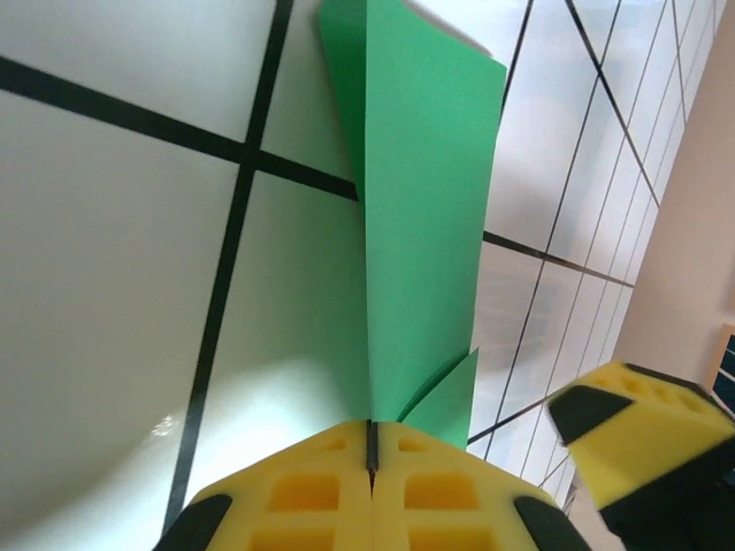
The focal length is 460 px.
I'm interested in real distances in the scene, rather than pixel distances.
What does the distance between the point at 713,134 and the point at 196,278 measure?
2.335ft

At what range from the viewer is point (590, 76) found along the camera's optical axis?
228mm

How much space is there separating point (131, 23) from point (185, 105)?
0.013 meters

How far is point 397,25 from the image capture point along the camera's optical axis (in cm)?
10.1

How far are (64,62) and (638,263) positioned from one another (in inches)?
23.84

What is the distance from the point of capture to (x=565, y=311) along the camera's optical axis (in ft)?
1.031

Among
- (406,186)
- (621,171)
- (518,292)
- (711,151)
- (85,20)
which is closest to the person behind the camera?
(85,20)

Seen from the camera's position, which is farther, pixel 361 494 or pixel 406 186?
pixel 406 186

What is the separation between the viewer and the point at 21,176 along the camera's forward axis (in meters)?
0.060

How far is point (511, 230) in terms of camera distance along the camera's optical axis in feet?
0.652

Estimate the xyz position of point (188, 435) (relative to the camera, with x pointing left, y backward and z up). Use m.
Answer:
(0.037, -0.093, -0.033)

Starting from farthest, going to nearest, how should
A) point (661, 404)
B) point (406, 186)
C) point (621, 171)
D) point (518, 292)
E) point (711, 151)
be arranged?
point (711, 151) > point (621, 171) > point (518, 292) > point (661, 404) > point (406, 186)

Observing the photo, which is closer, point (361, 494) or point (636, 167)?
point (361, 494)

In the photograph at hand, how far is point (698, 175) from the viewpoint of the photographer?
586mm

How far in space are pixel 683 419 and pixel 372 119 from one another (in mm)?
147

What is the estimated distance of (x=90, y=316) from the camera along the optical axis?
0.072 m

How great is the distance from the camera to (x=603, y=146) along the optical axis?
282mm

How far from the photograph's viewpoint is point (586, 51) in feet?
0.700

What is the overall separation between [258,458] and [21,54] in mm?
92

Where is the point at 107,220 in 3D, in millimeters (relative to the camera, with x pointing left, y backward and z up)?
(40, -70, 9)

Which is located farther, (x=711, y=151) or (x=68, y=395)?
(x=711, y=151)

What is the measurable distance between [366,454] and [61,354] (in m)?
0.051

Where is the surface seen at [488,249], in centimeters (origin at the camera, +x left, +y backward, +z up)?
(-4.9, -18.5, 1.1)
